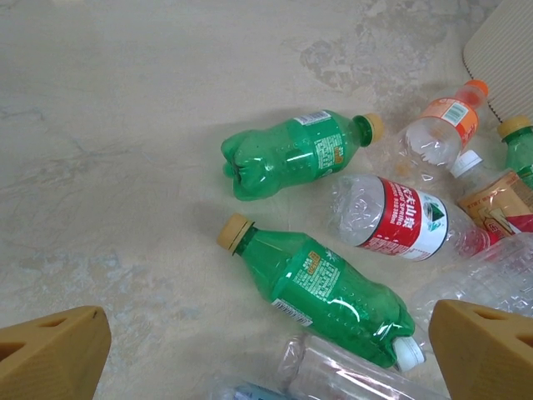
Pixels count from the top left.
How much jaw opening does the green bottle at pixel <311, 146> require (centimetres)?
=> 5.7
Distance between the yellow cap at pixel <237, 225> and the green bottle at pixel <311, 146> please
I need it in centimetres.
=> 9.2
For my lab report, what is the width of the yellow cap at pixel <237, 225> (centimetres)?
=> 1.6
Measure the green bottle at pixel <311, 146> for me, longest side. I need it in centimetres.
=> 16.1
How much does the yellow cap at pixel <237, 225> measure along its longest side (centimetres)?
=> 2.9
